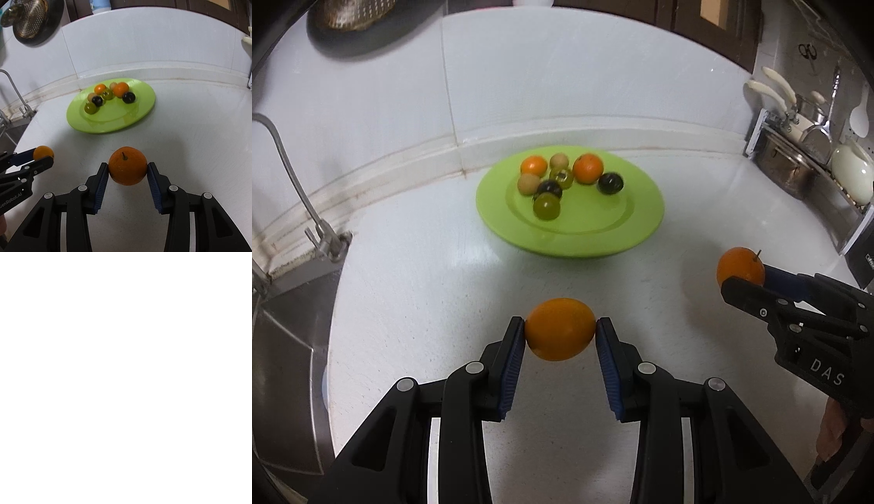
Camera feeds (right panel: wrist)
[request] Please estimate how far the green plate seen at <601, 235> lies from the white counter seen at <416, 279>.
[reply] Just about 0.187 meters.
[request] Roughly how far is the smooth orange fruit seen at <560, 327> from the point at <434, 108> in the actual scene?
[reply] My estimate is 0.326 meters.
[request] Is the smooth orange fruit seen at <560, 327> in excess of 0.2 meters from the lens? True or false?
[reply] False
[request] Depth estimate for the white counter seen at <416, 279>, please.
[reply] About 0.203 meters.
